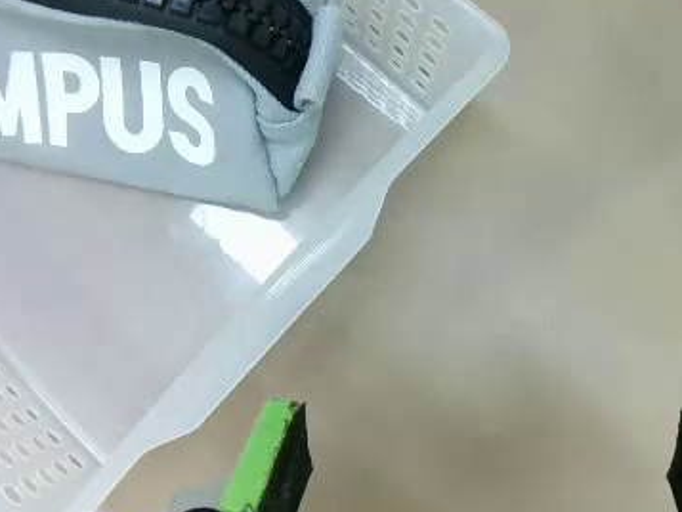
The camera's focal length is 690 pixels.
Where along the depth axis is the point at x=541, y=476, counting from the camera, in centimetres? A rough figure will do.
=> 25 cm
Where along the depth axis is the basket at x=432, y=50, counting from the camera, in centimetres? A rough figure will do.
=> 22 cm
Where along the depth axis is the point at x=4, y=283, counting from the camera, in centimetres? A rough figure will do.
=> 26 cm
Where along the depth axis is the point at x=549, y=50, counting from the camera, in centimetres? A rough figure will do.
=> 27 cm
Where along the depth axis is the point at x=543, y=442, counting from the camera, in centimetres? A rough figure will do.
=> 25 cm
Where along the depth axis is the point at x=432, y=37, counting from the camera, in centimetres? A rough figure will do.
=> 21 cm
